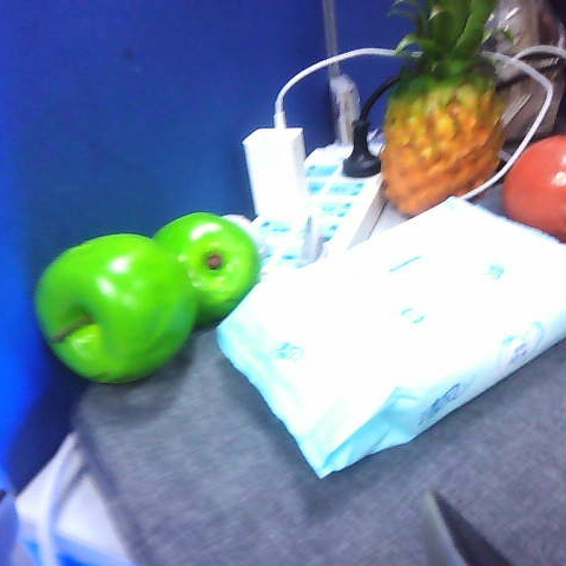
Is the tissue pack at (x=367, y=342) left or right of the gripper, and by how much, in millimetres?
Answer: 57 mm right
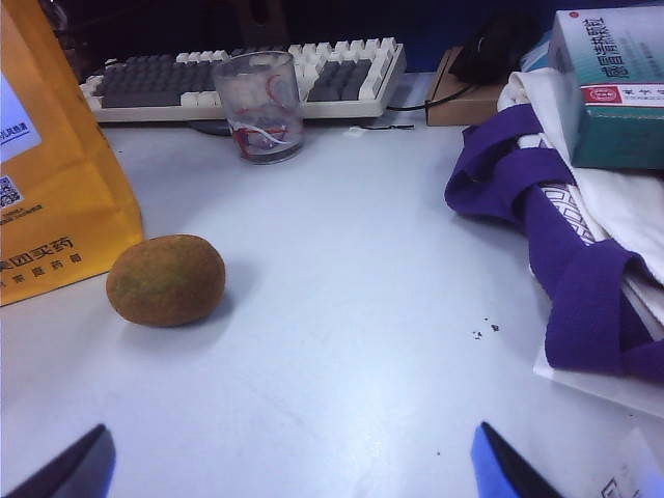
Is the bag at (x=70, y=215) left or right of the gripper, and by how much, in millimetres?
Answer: 182 mm left
